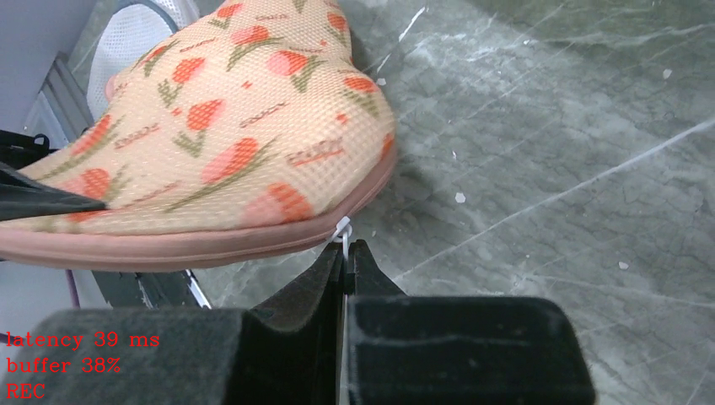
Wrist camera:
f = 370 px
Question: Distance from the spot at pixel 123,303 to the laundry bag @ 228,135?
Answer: 36.0 cm.

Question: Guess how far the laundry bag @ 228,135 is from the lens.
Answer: 15.3 cm.

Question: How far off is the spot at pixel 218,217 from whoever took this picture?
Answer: 11.1 cm.

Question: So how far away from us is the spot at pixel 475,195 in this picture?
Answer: 24.1 cm.

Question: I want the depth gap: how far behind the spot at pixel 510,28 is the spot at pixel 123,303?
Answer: 16.2 cm.

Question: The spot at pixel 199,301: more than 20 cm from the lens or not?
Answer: Yep.

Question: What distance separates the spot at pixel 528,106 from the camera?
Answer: 23.2 cm.

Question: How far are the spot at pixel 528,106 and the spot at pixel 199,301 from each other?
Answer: 33.1 cm.

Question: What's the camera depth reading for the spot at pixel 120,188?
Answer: 14.3 cm.

